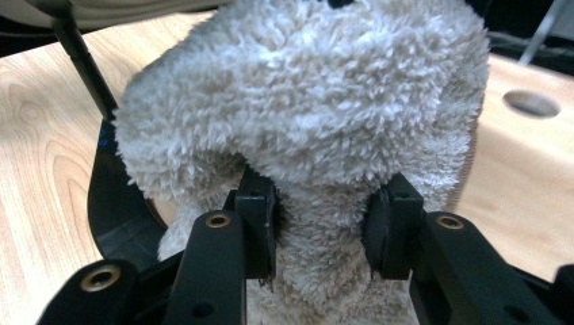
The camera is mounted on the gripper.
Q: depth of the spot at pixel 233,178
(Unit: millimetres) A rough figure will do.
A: 103 mm
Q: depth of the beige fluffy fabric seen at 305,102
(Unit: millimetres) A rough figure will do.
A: 78 mm
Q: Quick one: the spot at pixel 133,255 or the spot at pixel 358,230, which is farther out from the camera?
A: The spot at pixel 133,255
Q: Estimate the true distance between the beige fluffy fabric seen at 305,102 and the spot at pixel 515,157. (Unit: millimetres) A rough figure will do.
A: 262 mm
